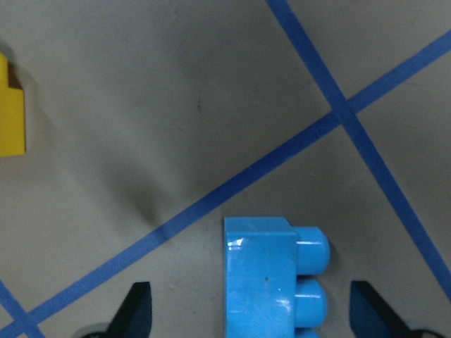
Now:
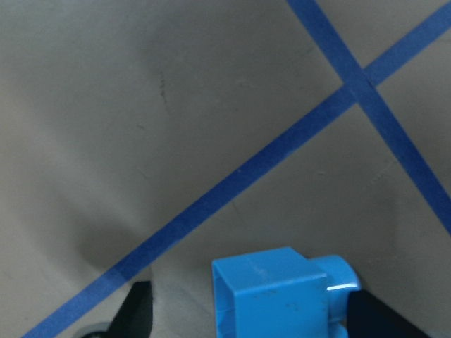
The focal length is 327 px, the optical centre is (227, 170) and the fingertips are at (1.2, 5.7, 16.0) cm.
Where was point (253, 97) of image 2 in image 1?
[264, 114]
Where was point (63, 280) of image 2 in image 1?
[113, 240]
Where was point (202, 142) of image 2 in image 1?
[225, 145]
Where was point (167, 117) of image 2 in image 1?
[200, 124]
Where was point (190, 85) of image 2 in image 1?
[219, 102]
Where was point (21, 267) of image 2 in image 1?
[82, 227]
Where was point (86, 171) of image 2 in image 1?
[137, 158]
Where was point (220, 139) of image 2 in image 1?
[238, 143]
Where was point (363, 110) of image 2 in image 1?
[345, 131]
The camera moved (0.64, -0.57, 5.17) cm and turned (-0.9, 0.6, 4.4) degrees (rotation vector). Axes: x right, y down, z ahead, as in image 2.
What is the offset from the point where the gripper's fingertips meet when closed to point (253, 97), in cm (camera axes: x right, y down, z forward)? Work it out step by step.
Match in image 1: (264, 114)
Lens distortion: small
Corrected for the turn = (264, 114) rotated by (0.9, -0.6, -4.4) degrees = (256, 106)
Shift in y = 106 − 97 = 9 px, too small to triangulate
Depth by eye ≈ 14.4 cm
Right of the camera = (x − centre x) × depth / focal length = (253 − 227) × 14.4 / 327 = 1.1 cm
Down from the camera = (y − centre y) × depth / focal length = (97 − 170) × 14.4 / 327 = -3.2 cm
Offset = (right, down, depth) − fingertips = (1.1, -3.2, 14.4) − (1.2, 5.7, 16.0) = (-0.1, -8.9, -1.6) cm
Between the fingers? no
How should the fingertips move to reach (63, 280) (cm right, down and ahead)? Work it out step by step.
Match in image 1: (113, 240)
Lens distortion: small
Corrected for the turn = (113, 240) rotated by (0.9, -0.6, -4.4) degrees = (115, 244)
Shift in x = 115 − 63 = 52 px
Pixels from centre = 115 − 227 = -112 px
Depth = (focal length × move right − pixels from centre × move ahead) / shift = (327 × 0.64 − (-112) × 5.17) / 52 = (209.28 − (-579.04)) / 52 = 788.32 / 52 = 15.2 cm
Right of the camera = (x − centre x) × depth / focal length = (63 − 227) × 15.2 / 327 = -7.6 cm
Down from the camera = (y − centre y) × depth / focal length = (280 − 170) × 15.2 / 327 = 5.1 cm
Offset = (right, down, depth) − fingertips = (-7.6, 5.1, 15.2) − (1.2, 5.7, 16.0) = (-8.8, -0.6, -0.8) cm
Between the fingers? no
